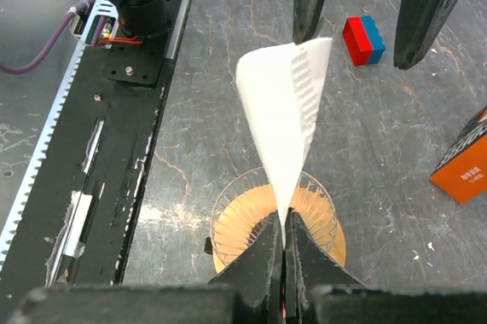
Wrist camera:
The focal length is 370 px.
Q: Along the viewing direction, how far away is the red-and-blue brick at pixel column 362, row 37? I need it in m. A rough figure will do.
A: 0.52 m.
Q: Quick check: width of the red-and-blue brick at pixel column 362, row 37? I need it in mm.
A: 48 mm.
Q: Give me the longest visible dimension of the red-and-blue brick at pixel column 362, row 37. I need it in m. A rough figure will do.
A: 0.07 m.
